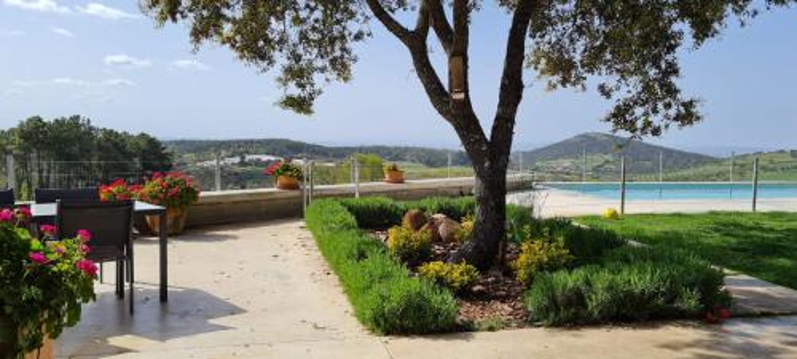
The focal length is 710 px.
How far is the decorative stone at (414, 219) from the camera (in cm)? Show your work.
Edges: (402, 220), (427, 220)
True span ~ 31.9 cm
Span in the image = 427 - 402 = 25 px
Depth = focal length * true span / span in the image = 710 * 31.9 / 25 = 906.0 cm
